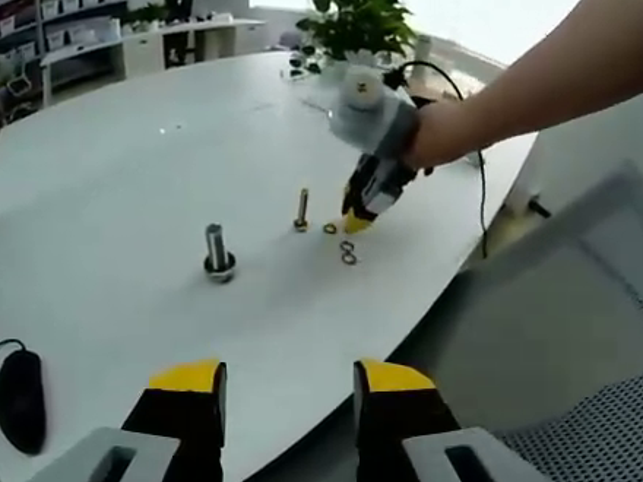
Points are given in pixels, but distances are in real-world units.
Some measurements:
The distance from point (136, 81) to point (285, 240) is 94.9 centimetres.
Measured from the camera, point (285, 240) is 38.8 centimetres away.
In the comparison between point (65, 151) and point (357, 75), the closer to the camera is point (357, 75).
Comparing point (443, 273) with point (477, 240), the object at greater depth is point (477, 240).
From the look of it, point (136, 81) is 84.8 centimetres from the camera.
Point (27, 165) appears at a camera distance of 42.9 centimetres.
